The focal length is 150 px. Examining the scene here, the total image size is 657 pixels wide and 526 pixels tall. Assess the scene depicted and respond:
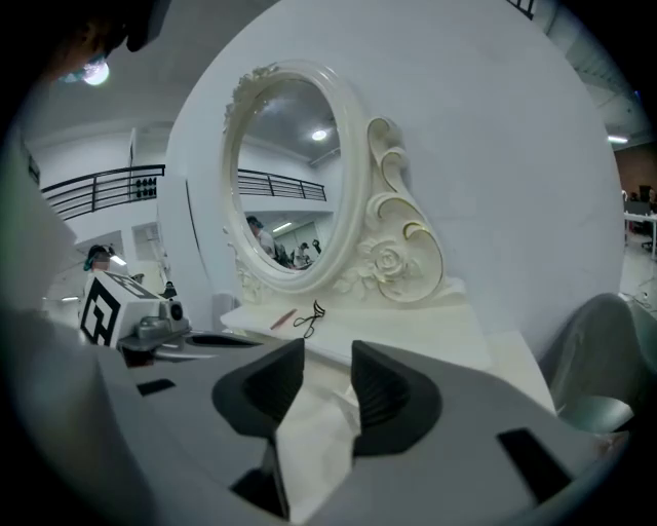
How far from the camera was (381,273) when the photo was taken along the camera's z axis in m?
0.25

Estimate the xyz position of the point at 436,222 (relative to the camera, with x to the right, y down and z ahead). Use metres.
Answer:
(0.176, -0.071, 0.225)

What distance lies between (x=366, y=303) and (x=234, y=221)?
0.52 metres

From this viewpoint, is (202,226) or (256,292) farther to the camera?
(202,226)

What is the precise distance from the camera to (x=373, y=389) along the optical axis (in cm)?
7.8

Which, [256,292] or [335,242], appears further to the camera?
[256,292]

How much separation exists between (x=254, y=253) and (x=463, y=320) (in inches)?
21.91

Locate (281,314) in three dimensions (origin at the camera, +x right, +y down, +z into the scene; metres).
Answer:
(-0.133, 0.135, 0.394)

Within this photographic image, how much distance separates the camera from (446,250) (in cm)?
22.6

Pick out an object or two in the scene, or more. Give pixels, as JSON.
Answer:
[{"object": "mirror", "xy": [292, 170]}]

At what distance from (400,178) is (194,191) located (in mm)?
1305

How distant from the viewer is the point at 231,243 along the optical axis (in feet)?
1.67

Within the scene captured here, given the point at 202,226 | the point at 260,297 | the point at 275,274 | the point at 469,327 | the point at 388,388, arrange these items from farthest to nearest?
the point at 202,226, the point at 260,297, the point at 275,274, the point at 469,327, the point at 388,388

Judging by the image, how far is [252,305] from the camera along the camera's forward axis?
0.55 m

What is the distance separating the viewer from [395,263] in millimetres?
228

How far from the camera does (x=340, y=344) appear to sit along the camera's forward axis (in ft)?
0.74

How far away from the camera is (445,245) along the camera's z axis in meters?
0.23

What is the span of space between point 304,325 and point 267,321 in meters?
0.13
